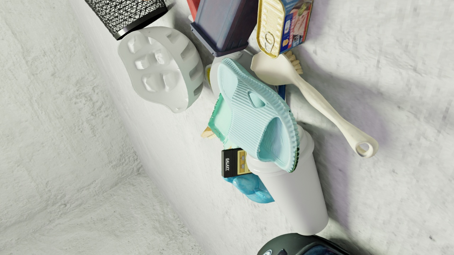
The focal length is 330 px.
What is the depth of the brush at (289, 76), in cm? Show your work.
Edges: (255, 54), (378, 148)
Physical size across the view: about 22.7 cm
Size in pixels = sqrt((378 - 255)^2 + (148 - 54)^2) = 155 px
Distance from the camera = focal length * physical size / size in pixels = 330 * 22.7 / 155 = 48.3 cm
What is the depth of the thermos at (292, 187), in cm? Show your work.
Edges: (298, 125), (310, 235)
Physical size across the view: about 22.1 cm
Size in pixels = sqrt((310 - 298)^2 + (235 - 125)^2) = 111 px
Distance from the camera = focal length * physical size / size in pixels = 330 * 22.1 / 111 = 65.7 cm
